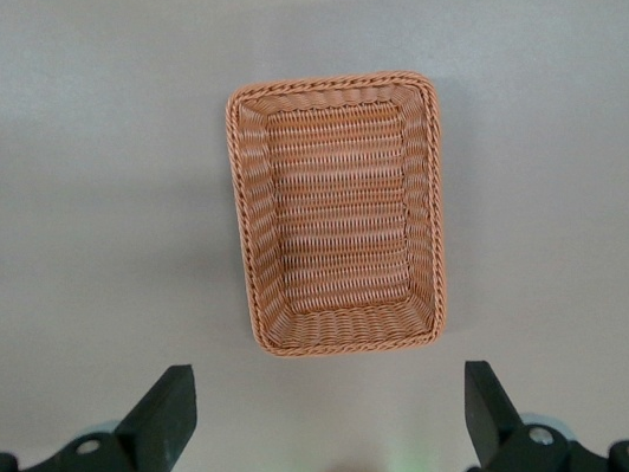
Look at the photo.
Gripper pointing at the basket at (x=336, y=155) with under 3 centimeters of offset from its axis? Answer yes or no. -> no
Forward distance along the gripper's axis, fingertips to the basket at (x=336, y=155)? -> 43.4 centimeters
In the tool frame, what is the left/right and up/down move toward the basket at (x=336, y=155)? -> 1.6 centimeters left, 7.2 centimeters up
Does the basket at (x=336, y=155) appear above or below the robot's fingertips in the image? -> above
